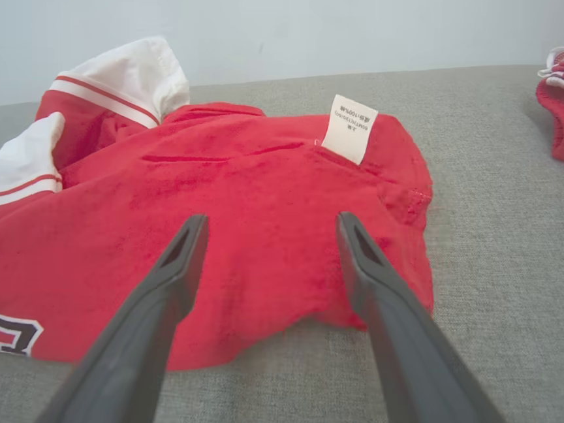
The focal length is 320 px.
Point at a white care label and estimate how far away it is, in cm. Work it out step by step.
Position in the image: (353, 115)
Edge pixels: (340, 155), (357, 102)
Size in the image = √((357 - 340)² + (155 - 102)²) = 56 px
True size ≈ 3.0 cm
Distance = focal length × true size / size in the image = 320 × 3.0 / 56 = 17.1 cm
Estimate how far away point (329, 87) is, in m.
0.362
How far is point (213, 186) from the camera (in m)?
0.179
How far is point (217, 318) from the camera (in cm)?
15.1
